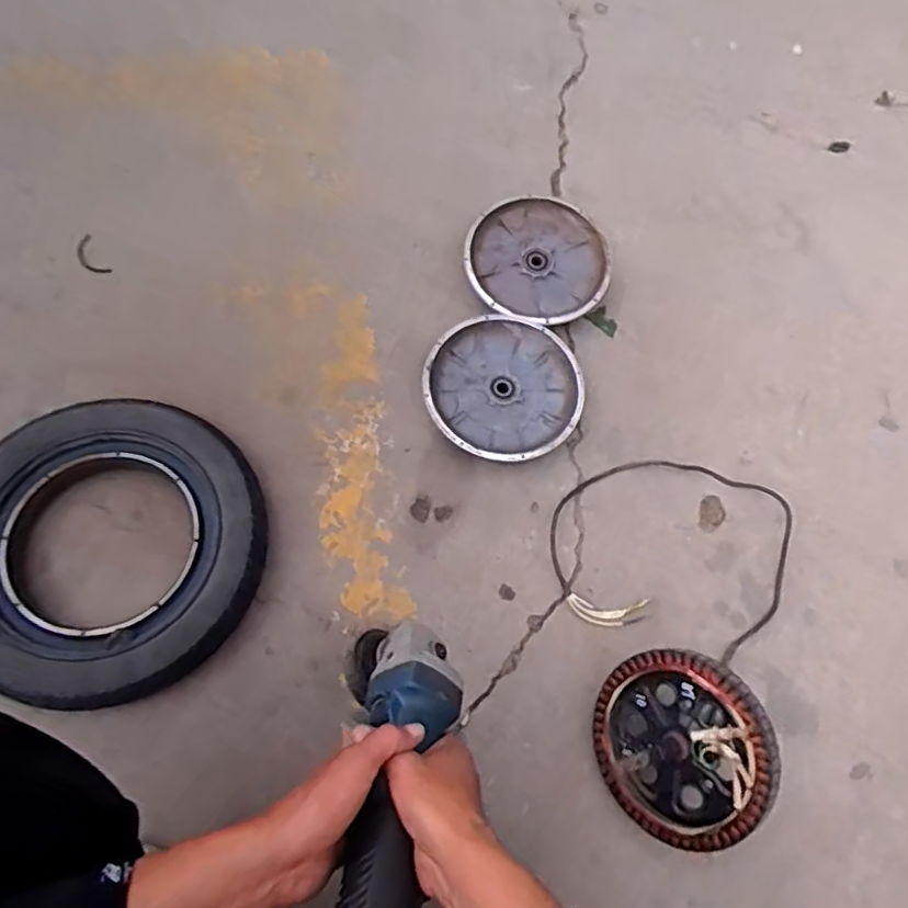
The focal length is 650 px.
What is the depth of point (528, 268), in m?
0.930
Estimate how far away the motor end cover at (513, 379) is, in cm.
88.5
